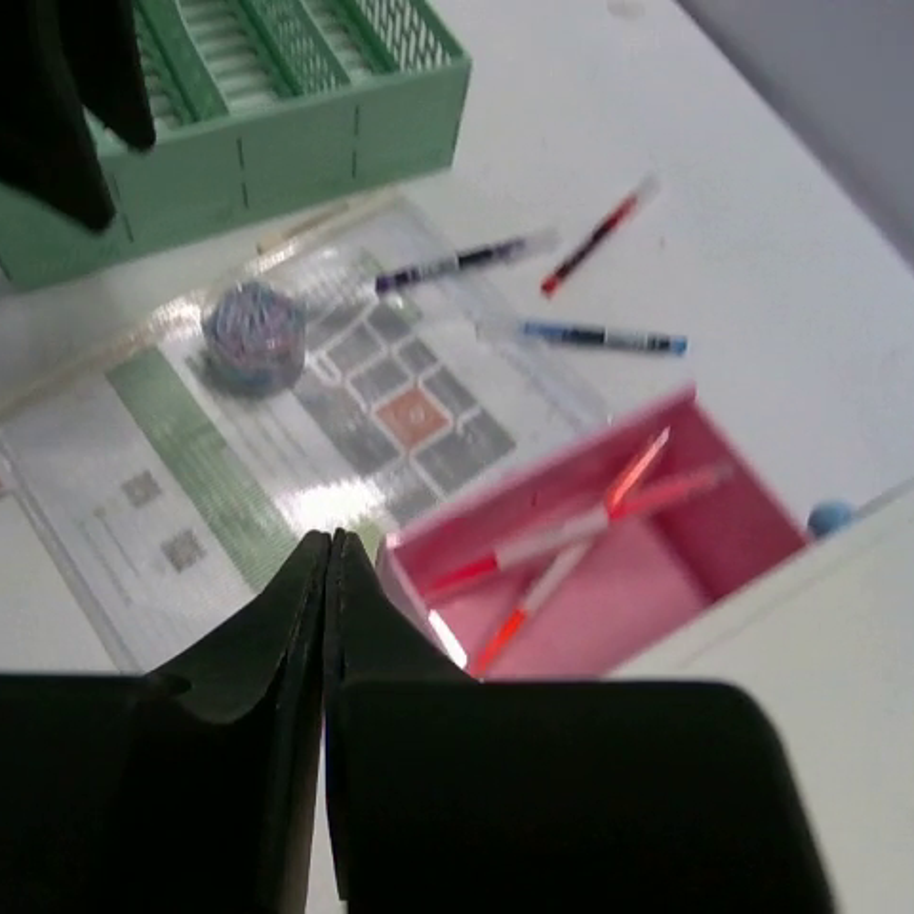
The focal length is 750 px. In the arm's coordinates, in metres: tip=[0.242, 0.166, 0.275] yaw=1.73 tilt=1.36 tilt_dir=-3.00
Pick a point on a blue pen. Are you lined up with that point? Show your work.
Blue pen: at (501, 252)
Going straight down, the gripper lands at: (312, 729)
Error right in the image ≈ 0.119 m
Error up in the image ≈ 0.317 m
Image right, in the arm's axes = (cos(yaw), sin(yaw)) = (cos(1.73), sin(1.73)) = (-0.159, 0.987)
Image up, in the arm's axes = (-sin(yaw), cos(yaw)) = (-0.987, -0.159)
Move = error right × image right + error up × image up = 0.119 × (-0.159, 0.987) + 0.317 × (-0.987, -0.159) = (-0.332, 0.067) m
New position = tip + move = (0.242, 0.166) + (-0.332, 0.067) = (-0.090, 0.233) m
Length of the move = √((-0.332)² + 0.067²) = 0.339 m
Lined up (within 0.02 m)? 0.339 ≥ 0.02, so no
